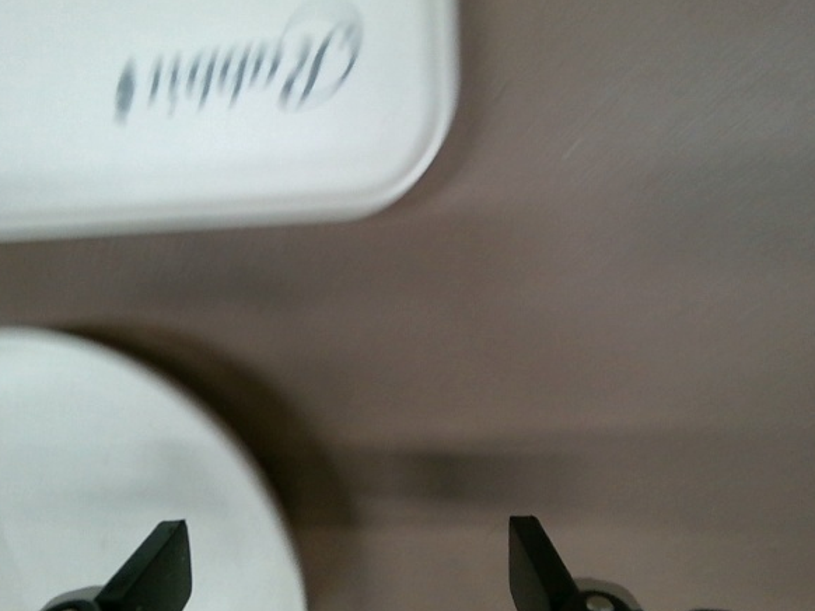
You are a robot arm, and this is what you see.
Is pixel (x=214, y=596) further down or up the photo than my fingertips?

down

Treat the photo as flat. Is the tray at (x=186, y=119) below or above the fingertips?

above

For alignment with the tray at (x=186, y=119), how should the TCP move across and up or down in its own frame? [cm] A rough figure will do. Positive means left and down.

5, -13

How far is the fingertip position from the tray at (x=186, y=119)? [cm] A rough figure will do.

14

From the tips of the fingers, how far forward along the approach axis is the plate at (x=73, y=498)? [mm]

66

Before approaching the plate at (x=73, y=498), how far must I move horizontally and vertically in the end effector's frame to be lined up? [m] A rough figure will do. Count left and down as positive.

0.12, 0.02

